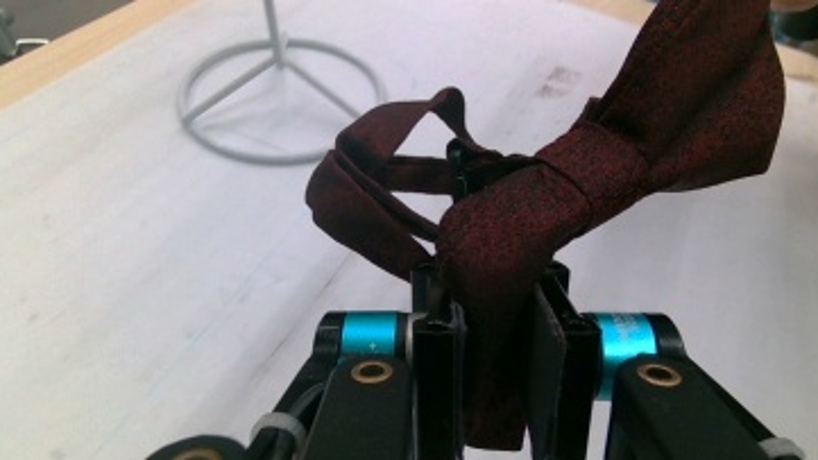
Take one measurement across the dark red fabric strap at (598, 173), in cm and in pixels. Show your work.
Actual size ≈ 7.6 cm
Edge pixels: (442, 281), (775, 53)
Apparent size = √((775 − 442)² + (281 − 53)²) = 404 px
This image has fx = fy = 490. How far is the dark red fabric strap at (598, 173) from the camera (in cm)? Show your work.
Distance = focal length × actual size ÷ apparent size = 490 × 7.6 ÷ 404 = 9.2 cm
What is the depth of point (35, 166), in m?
0.28
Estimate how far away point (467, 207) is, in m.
0.09
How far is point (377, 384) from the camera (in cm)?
6.8
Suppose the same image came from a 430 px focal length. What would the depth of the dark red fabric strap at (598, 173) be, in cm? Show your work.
Distance = focal length × actual size ÷ apparent size = 430 × 7.6 ÷ 404 = 8.1 cm
